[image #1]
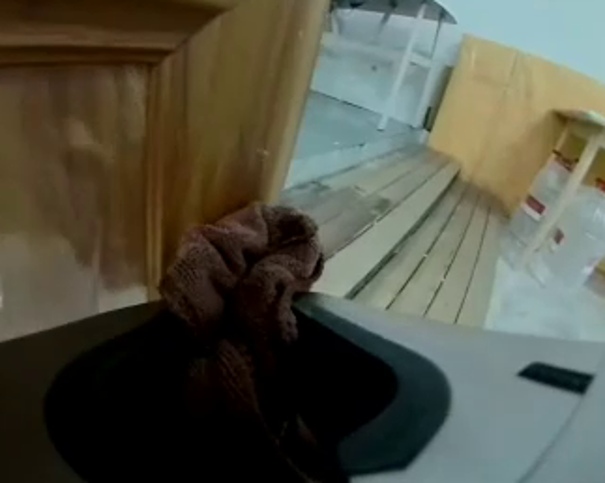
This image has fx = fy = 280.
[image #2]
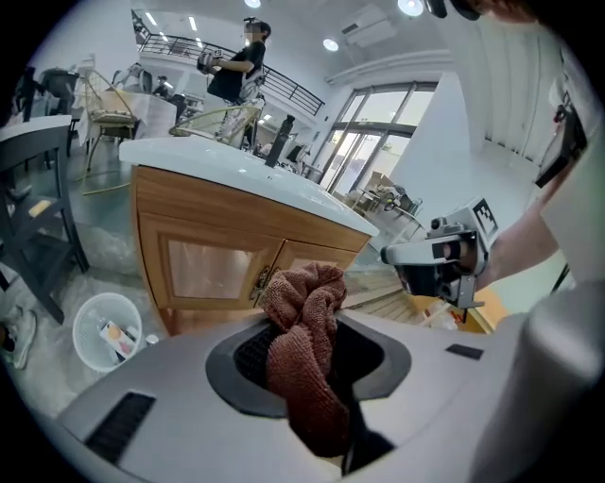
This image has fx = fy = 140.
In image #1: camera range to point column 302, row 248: 118 millimetres.
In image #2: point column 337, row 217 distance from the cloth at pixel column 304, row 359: 296 millimetres.
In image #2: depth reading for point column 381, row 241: 2257 millimetres.
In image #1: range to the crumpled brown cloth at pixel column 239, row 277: 106 millimetres.
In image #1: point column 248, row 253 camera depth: 110 millimetres.
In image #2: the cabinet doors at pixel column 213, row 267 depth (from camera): 278 millimetres.
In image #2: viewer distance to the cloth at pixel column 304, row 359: 72 millimetres.
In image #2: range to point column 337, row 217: 327 millimetres.
